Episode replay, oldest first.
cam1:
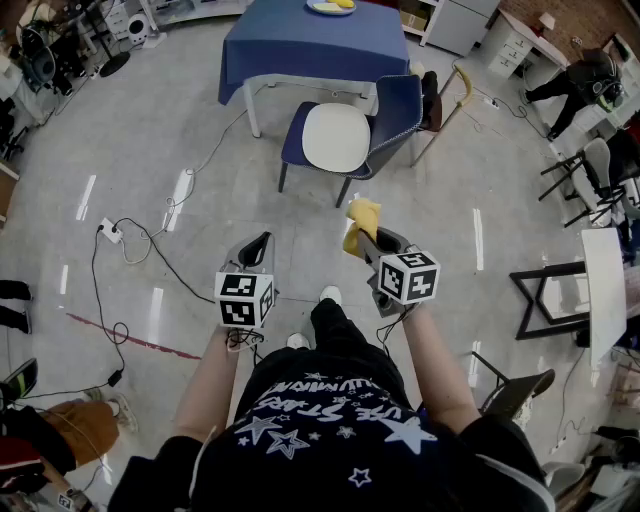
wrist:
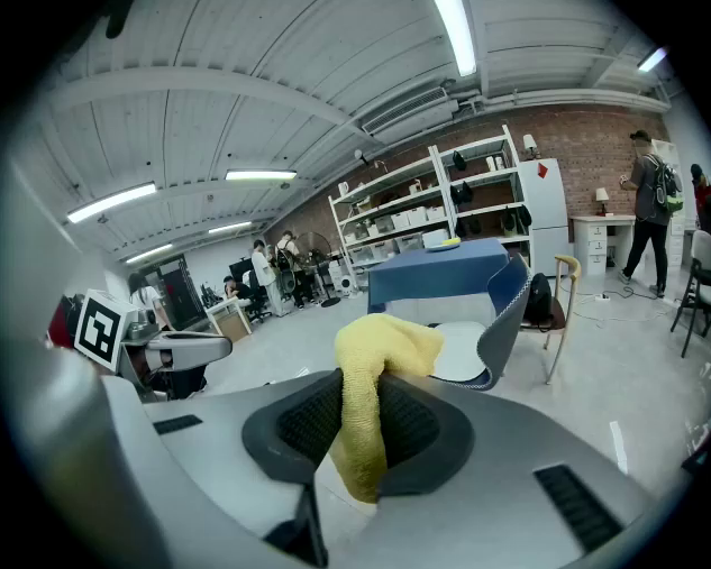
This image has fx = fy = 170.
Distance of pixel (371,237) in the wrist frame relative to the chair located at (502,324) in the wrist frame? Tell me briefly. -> Roughly 2.67 metres.
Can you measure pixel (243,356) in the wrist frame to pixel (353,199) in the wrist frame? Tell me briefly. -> approx 3.30 metres
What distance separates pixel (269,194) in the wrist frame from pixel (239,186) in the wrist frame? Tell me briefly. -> 0.94 metres
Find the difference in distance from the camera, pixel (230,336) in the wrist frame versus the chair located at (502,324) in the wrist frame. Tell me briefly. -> Approximately 2.27 metres.
